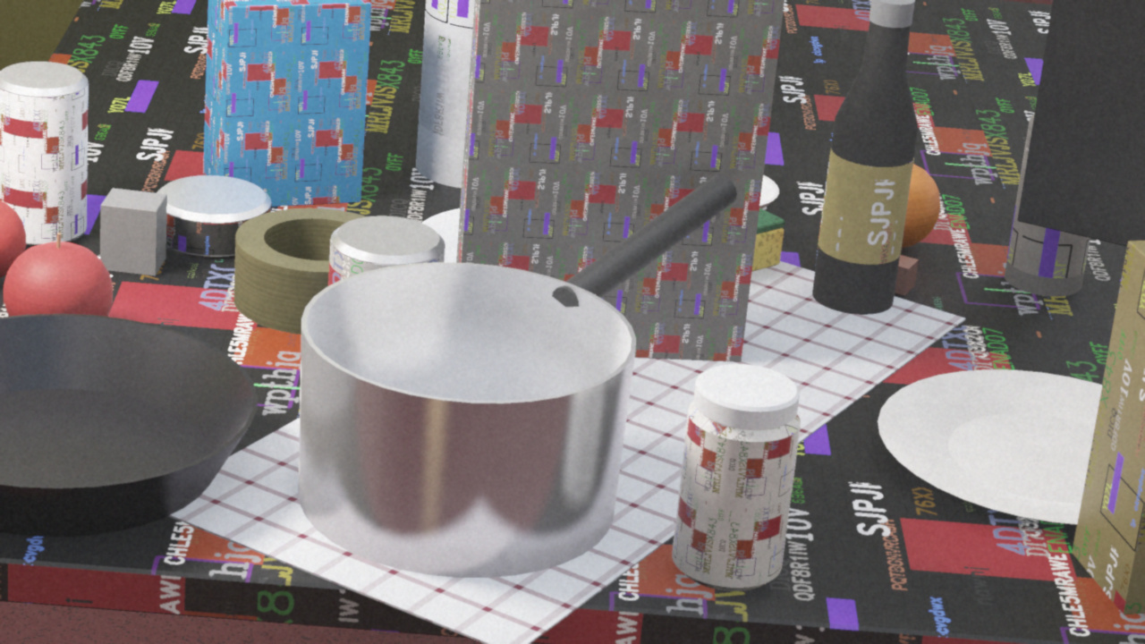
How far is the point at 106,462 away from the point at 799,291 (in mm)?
579

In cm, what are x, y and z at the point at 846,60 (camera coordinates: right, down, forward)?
(25.3, -24.2, 252.8)

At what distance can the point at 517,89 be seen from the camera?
5.908ft

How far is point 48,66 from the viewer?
77.69 inches

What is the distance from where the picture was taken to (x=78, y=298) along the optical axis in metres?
1.800

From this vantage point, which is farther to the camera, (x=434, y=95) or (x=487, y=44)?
(x=434, y=95)

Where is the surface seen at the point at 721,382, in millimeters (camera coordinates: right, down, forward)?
(86, 35, 1582)

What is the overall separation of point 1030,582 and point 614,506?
0.835ft

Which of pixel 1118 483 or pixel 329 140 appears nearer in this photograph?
pixel 1118 483

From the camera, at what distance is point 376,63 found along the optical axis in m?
2.409

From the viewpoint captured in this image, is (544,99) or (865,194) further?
(865,194)

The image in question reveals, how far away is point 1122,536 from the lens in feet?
5.306

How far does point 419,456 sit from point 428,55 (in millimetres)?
641

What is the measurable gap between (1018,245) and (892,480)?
1.193 feet

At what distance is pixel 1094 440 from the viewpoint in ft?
5.412

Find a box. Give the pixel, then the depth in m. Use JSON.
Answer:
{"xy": [288, 97], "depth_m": 2.054}

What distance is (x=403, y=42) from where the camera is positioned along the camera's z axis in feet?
8.101

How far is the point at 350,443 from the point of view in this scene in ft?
5.184

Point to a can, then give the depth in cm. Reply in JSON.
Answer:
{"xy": [45, 148], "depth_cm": 194.5}
